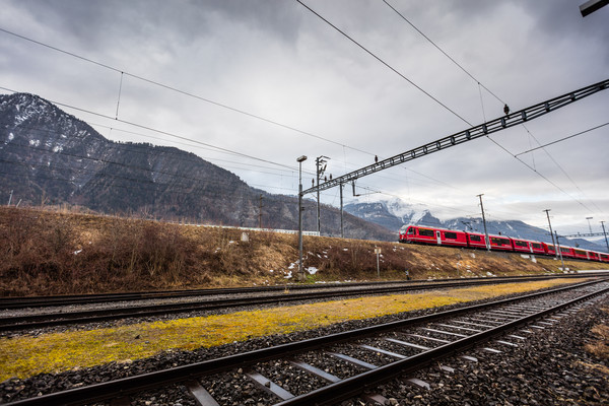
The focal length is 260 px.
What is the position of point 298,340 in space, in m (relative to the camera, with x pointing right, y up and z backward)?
(-0.12, -2.99, -5.66)

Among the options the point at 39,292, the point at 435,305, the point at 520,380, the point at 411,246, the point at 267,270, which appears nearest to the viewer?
the point at 520,380

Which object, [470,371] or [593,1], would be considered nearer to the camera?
[470,371]

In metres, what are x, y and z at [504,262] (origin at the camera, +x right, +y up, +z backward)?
(33.55, -9.94, -43.53)

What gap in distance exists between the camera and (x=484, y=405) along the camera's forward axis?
3.30 m

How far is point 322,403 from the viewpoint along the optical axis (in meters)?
3.13

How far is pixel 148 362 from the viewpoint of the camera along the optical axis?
4.47 m

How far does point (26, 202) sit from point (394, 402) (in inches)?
997

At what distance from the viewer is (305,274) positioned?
2192 cm

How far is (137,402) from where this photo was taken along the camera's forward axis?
3.20 meters

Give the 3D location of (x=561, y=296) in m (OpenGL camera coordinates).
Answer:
(14.09, -5.14, -14.24)

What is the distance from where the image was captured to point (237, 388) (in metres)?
3.60

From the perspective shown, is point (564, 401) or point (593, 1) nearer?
point (564, 401)

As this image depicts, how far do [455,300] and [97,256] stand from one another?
19.9 m

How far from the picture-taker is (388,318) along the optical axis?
8125mm

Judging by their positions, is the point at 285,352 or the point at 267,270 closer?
the point at 285,352

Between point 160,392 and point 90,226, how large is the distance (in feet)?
67.3

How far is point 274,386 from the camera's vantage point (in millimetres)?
3635

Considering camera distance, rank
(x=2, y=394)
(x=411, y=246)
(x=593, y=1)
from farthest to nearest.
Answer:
(x=411, y=246), (x=593, y=1), (x=2, y=394)

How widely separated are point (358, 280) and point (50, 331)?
21387mm

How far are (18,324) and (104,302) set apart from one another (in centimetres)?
459

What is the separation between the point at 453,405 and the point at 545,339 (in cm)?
499

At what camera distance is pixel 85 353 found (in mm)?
4863
